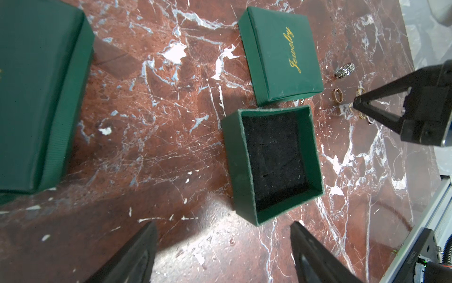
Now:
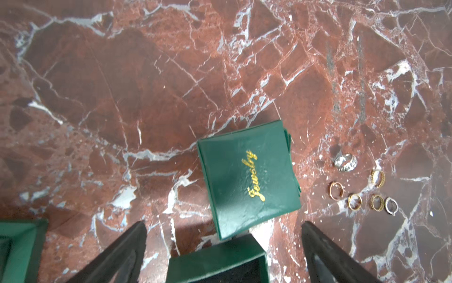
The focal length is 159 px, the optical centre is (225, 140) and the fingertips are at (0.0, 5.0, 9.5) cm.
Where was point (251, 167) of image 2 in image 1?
[290, 42]
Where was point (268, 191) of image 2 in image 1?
[303, 67]
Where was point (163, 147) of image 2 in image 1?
[209, 16]
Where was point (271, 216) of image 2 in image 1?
[305, 92]
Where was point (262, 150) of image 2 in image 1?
[297, 32]
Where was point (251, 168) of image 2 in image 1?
[290, 43]
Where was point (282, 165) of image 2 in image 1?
[310, 49]
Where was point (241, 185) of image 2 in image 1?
[284, 53]
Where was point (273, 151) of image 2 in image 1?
[304, 36]
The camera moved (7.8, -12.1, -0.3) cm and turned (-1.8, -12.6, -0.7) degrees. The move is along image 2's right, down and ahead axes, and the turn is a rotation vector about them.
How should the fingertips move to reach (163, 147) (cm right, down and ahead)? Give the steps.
Match in image 1: (209, 16)
Lens distortion: small
With the camera's turn undone = (209, 16) rotated by (1.8, 12.6, 0.7) degrees = (246, 7)
Parallax in y = 7 − 147 = -140 px
Pixels from centre = 7 − 140 = -133 px
Depth = (focal length × move down − pixels from centre × move ahead) / parallax = (159 × (-12.1) − (-133) × (-0.3)) / (-140) = (-1923.9 − 39.9) / (-140) = -1963.8 / (-140) = 14.0 cm
Right of the camera = (x − centre x) × depth / focal length = (163 − 225) × 14.0 / 159 = -5.5 cm
Down from the camera = (y − centre y) × depth / focal length = (147 − 140) × 14.0 / 159 = 0.6 cm
From the fingertips = (right, down, depth) − fingertips = (-5.5, 0.6, 14.0) − (0.0, 5.0, 9.5) = (-5.5, -4.4, 4.5) cm
Between the fingers? no
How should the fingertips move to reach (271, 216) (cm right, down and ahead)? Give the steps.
Match in image 1: (305, 92)
Lens distortion: small
With the camera's turn undone = (305, 92) rotated by (1.8, 12.6, 0.7) degrees = (357, 80)
Parallax in y = 80 − 216 = -136 px
Pixels from centre = 80 − 140 = -60 px
Depth = (focal length × move down − pixels from centre × move ahead) / parallax = (159 × (-12.1) − (-60) × (-0.3)) / (-136) = (-1923.9 − 18) / (-136) = -1941.9 / (-136) = 14.3 cm
Right of the camera ≈ 4.1 cm
Down from the camera ≈ 6.4 cm
From the fingertips = (right, down, depth) − fingertips = (4.1, 6.4, 14.3) − (0.0, 5.0, 9.5) = (4.1, 1.4, 4.8) cm
Between the fingers? no
